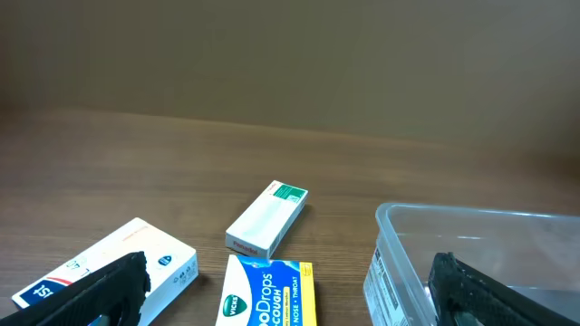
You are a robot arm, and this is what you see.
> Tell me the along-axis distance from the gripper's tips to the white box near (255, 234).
around 6.7 inches
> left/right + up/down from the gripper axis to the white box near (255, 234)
1.4 inches left and 5.1 inches down
